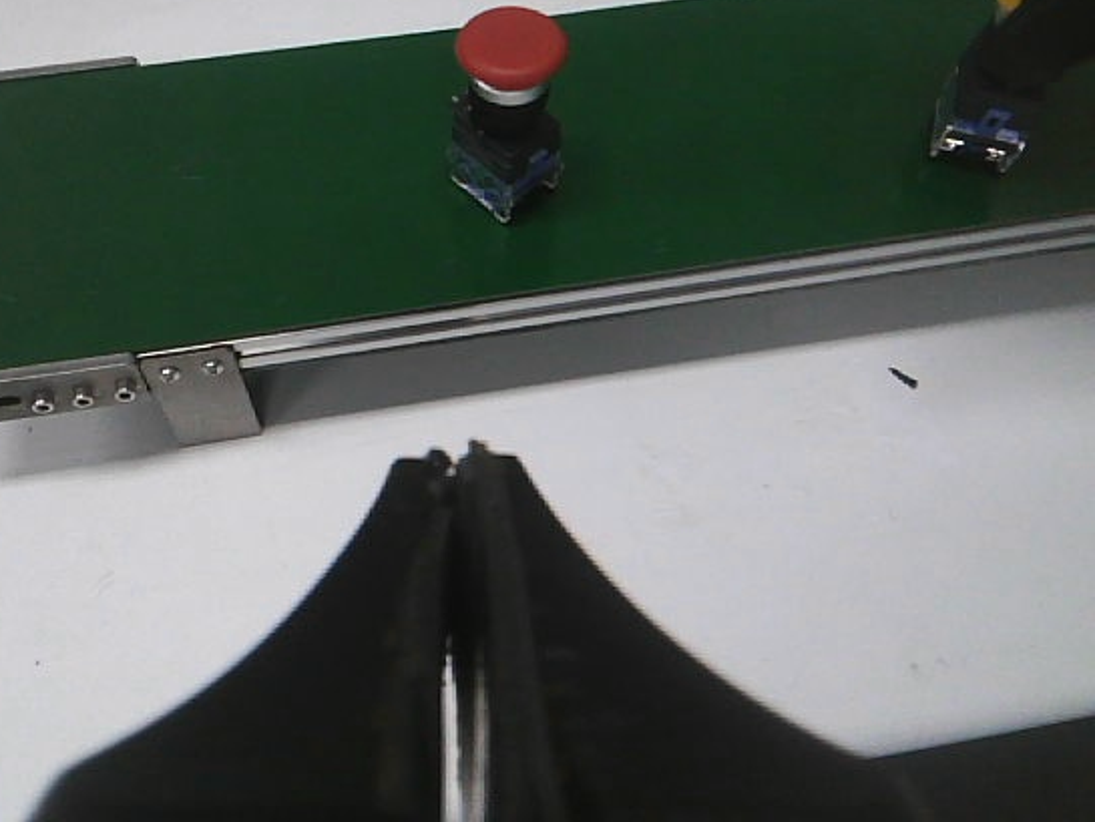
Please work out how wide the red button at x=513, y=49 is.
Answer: 39mm
